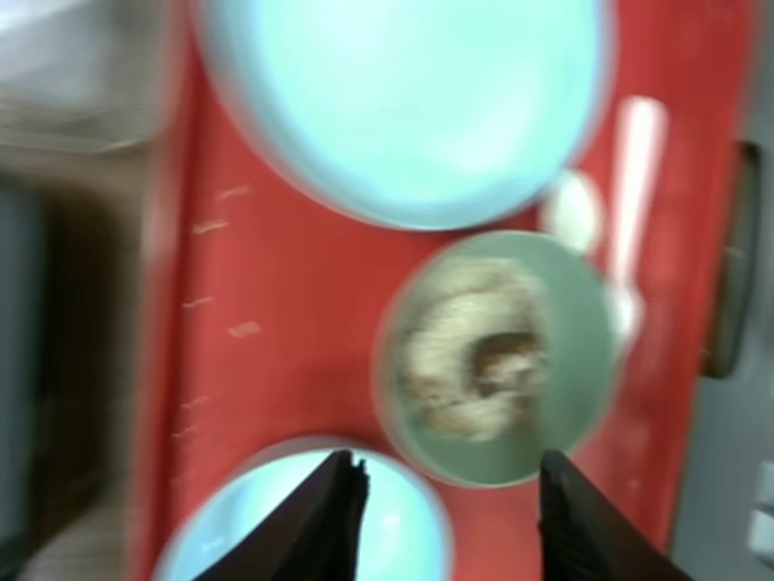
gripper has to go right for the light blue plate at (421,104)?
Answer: Nope
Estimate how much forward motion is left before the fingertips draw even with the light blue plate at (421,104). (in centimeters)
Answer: 19.9
